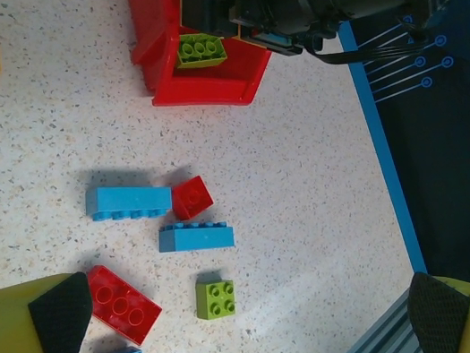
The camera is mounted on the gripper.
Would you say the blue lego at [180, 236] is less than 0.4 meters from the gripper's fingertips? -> yes
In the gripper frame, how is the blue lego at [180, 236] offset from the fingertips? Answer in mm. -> 61 to the left, then 121 down, then 173 forward
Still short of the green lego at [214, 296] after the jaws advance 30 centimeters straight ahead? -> no
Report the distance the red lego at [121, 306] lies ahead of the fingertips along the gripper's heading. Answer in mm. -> 121
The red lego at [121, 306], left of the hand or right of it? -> left
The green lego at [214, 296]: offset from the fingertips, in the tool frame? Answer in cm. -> 3.3 to the left, then 18.4 down, then 16.6 forward
